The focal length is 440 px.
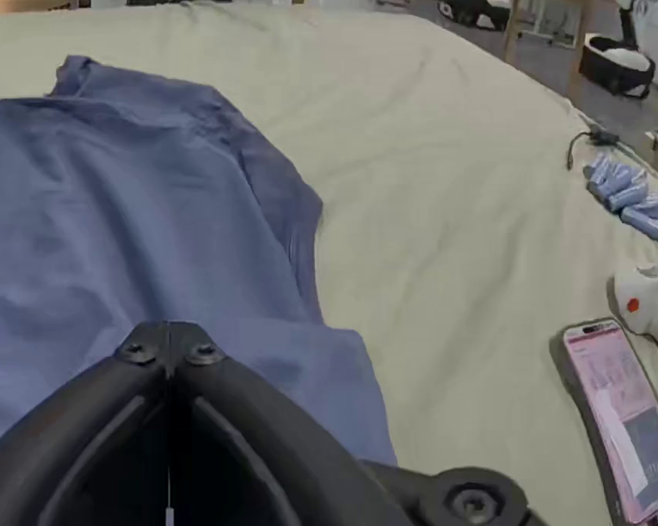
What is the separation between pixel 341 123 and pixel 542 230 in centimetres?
24.9

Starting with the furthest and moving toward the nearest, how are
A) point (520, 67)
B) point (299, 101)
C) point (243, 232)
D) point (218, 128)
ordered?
point (520, 67)
point (299, 101)
point (218, 128)
point (243, 232)

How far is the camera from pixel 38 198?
0.279 m

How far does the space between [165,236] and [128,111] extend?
0.533 feet

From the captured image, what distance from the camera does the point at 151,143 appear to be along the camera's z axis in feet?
1.139

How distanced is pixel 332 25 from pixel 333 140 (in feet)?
1.585

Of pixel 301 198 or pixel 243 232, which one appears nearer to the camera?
pixel 243 232

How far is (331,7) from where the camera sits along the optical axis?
93.2cm

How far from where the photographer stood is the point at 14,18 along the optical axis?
612 mm

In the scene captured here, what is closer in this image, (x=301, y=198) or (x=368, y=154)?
(x=301, y=198)

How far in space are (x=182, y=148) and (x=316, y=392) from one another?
0.782 feet

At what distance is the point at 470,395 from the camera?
0.276 meters

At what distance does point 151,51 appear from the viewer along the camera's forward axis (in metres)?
0.555

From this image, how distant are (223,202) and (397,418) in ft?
0.632

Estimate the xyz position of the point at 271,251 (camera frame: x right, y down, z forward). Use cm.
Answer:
(-3.7, -0.7, 28.8)

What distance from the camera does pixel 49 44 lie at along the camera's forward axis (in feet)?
1.730

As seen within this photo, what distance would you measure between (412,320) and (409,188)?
0.157m

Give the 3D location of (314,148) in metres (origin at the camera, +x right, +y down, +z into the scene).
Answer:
(-0.013, -0.114, 0.435)

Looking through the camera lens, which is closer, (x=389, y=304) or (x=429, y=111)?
(x=389, y=304)

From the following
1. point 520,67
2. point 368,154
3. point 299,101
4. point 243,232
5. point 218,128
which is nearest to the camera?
point 243,232

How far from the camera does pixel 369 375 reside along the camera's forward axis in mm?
247

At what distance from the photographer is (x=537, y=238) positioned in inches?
16.05

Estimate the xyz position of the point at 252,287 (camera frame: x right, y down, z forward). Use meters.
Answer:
(-0.046, 0.015, 0.270)
